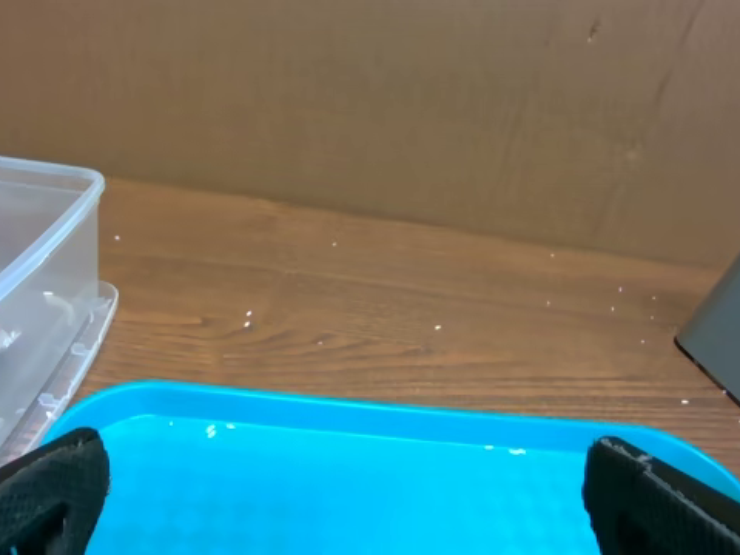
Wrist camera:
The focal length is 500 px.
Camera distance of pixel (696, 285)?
Roughly 61.1 centimetres.
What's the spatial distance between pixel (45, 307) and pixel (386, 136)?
Roughly 40.7 centimetres.
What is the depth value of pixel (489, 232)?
Roughly 64.2 centimetres.
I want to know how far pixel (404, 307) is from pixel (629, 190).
Roughly 35.4 centimetres.
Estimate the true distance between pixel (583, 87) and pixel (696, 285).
Roughly 27.5 centimetres.
